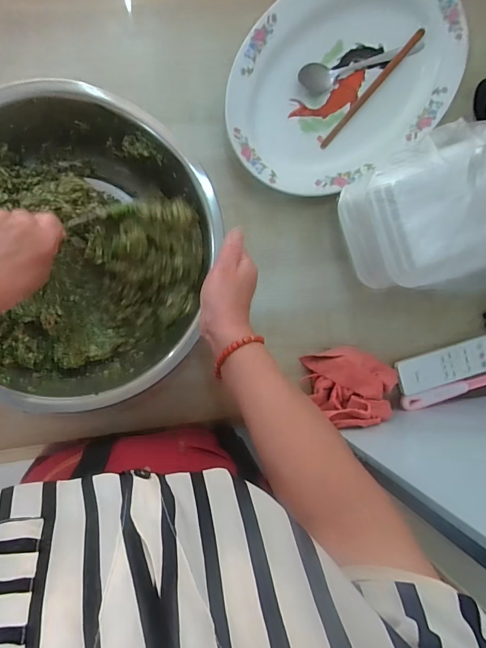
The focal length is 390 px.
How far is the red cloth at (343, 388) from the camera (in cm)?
52.5
